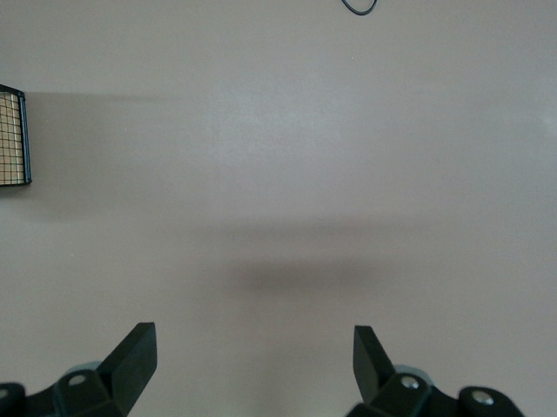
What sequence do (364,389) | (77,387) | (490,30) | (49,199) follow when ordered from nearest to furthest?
(77,387), (364,389), (490,30), (49,199)

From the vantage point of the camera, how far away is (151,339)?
14.4 cm

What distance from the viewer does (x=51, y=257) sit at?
59.6cm

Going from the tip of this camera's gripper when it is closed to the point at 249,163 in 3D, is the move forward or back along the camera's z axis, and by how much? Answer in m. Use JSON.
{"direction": "forward", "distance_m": 0.410}

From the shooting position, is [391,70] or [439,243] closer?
[391,70]

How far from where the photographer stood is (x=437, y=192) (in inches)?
22.73

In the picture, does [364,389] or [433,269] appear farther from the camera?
[433,269]

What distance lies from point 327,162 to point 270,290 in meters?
0.248

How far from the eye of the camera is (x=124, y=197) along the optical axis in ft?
1.910

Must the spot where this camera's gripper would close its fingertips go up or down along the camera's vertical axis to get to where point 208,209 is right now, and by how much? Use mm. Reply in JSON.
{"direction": "up", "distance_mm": 60}

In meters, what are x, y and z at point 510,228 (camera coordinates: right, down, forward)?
(0.402, 0.032, 0.584)

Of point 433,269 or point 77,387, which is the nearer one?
point 77,387

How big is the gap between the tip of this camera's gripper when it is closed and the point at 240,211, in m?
0.428

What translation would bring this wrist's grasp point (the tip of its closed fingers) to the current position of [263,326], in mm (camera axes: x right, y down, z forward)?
(-21, 152, 446)

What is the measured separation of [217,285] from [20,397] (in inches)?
19.83

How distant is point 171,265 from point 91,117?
0.937ft

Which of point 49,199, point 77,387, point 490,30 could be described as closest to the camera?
point 77,387

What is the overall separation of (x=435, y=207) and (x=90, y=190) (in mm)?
600

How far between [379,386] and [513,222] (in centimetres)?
60.0

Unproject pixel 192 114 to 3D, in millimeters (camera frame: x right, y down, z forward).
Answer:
(-148, -161, 564)

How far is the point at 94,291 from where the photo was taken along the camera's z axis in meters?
0.603

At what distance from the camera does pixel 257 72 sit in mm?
555

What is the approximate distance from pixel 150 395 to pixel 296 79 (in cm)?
63.1

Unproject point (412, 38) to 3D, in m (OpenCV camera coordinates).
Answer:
(0.216, -0.281, 0.546)

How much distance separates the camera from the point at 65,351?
24.29 inches

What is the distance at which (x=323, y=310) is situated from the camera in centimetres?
60.5

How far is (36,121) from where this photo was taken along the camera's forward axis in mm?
566
